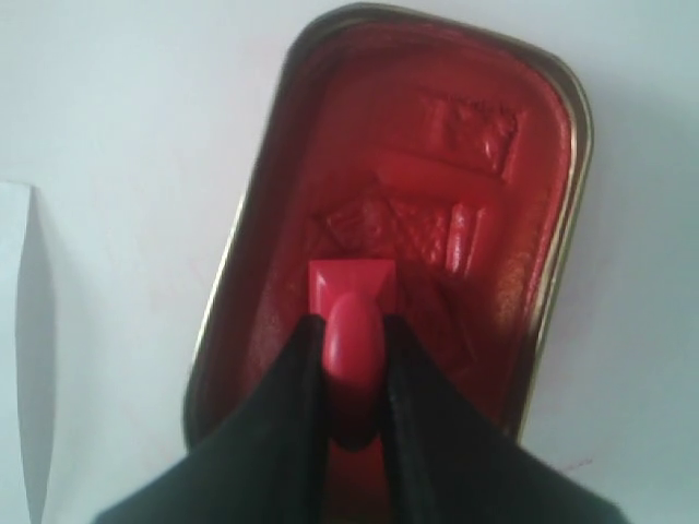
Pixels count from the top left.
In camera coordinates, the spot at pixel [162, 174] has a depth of 162 millimeters.
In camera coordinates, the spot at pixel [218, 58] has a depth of 156 millimeters.
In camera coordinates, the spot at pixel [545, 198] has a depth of 144 millimeters.
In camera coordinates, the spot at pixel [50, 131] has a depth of 161 millimeters.
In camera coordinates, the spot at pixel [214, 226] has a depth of 164 millimeters.
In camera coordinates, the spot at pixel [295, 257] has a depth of 144 millimeters.
